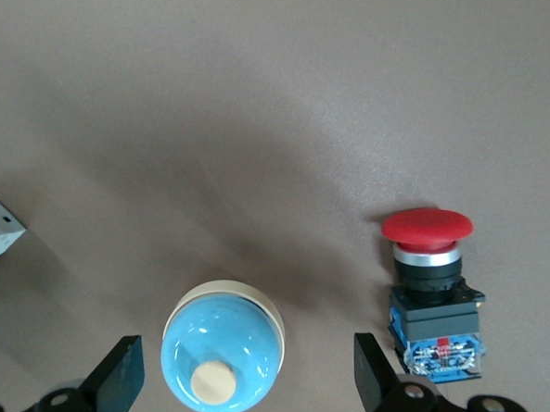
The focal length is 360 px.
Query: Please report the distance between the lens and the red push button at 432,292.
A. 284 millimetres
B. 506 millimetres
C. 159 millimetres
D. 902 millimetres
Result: C.
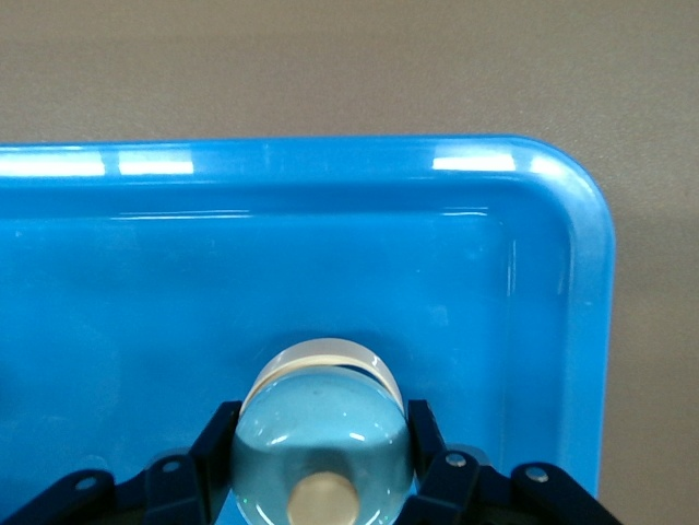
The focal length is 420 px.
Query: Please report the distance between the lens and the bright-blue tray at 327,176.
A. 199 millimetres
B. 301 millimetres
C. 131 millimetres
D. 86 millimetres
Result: C.
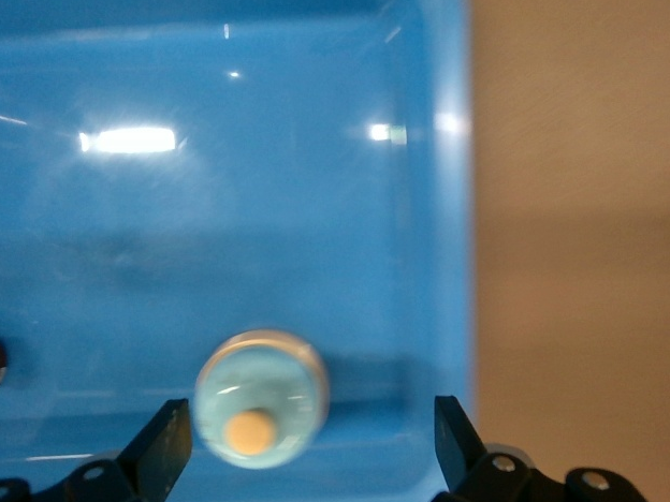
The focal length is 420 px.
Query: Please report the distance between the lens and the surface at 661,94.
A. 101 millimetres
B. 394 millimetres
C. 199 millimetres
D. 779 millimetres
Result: C.
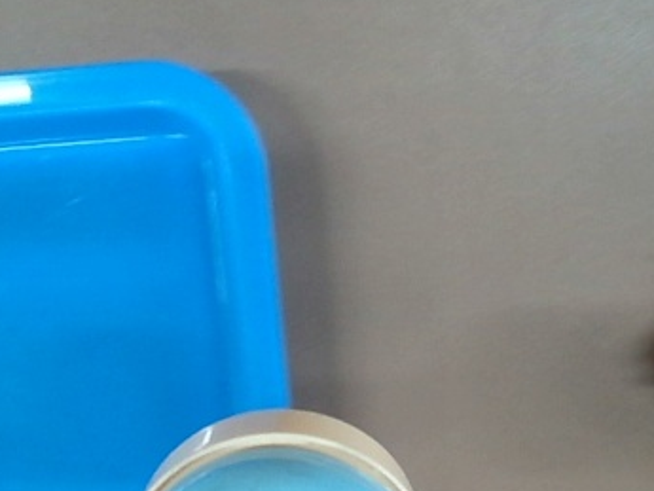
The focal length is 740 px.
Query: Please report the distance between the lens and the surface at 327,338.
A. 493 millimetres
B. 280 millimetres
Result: B.
